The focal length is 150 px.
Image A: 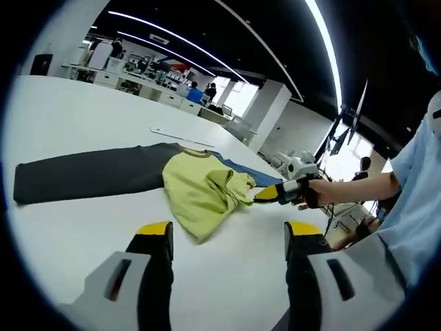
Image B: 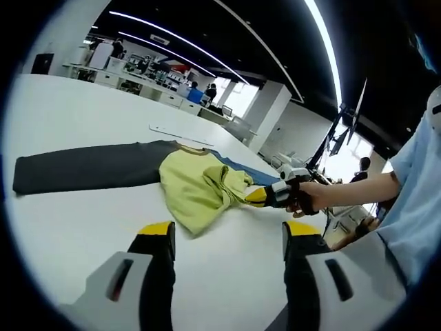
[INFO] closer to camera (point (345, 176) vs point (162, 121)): point (162, 121)
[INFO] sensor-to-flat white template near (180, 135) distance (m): 0.54
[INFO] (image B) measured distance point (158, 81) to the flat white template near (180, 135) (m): 5.64
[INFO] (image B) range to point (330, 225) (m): 1.33
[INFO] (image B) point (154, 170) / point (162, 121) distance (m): 0.40
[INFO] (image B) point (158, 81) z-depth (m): 4.58
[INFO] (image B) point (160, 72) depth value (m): 4.50
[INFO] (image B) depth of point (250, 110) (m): 4.67
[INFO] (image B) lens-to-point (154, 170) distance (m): 0.27
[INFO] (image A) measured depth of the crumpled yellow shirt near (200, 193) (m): 0.29
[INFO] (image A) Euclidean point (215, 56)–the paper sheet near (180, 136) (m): 5.34
